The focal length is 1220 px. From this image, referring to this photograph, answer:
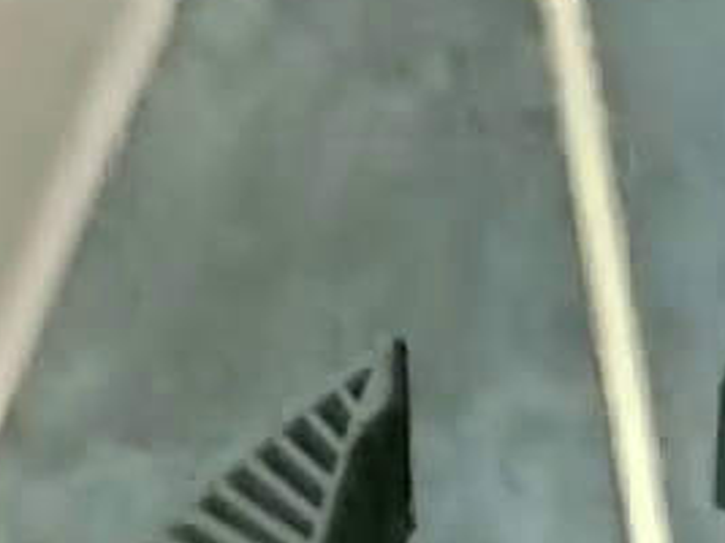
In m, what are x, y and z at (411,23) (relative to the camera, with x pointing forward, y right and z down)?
(0.208, 0.008, -0.042)

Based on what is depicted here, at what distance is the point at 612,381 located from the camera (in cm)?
19.6

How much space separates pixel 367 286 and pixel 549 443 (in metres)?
0.040

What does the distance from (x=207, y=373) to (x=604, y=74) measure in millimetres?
84

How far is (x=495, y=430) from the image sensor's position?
0.198m

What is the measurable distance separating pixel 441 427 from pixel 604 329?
0.101 ft

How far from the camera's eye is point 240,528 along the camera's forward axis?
10.3 centimetres

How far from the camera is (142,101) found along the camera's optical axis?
0.221 meters

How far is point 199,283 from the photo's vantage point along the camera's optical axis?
0.217 meters

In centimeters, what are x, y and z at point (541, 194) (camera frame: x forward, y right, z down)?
(20.0, 2.9, -1.3)

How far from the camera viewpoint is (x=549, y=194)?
20.0cm

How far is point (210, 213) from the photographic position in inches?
8.52

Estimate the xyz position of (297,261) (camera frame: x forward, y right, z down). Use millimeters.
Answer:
(211, -11, -2)

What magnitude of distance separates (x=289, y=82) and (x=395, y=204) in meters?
0.029

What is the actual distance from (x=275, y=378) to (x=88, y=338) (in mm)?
35

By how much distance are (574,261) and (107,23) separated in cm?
9.0

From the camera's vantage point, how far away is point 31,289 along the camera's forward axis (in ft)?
0.735

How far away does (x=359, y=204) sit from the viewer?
0.682 ft
